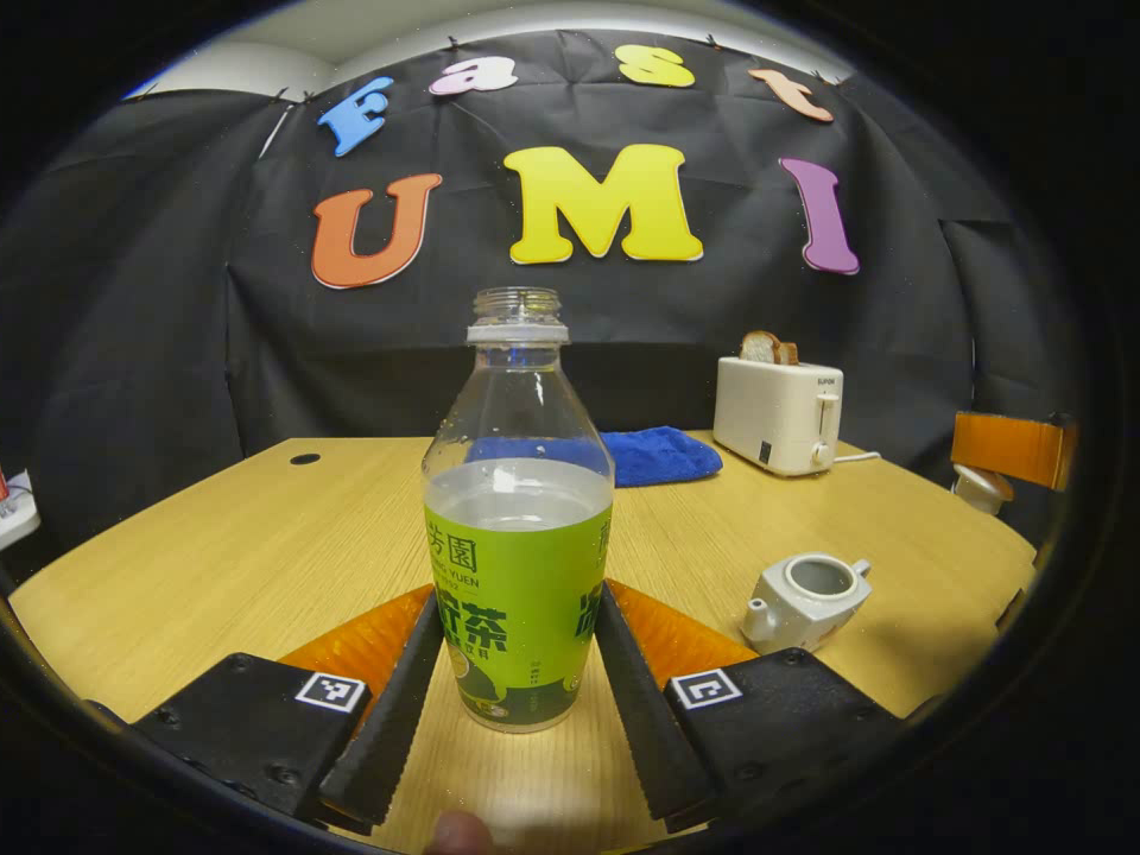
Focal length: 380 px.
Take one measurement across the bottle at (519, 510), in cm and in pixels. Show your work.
Real size ≈ 5.0 cm
Opposite edges: (425, 510), (610, 510)
Size in pixels = 610 - 425 = 185 px
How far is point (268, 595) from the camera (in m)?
0.216
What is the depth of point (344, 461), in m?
0.544
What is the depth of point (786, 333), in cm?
53.7
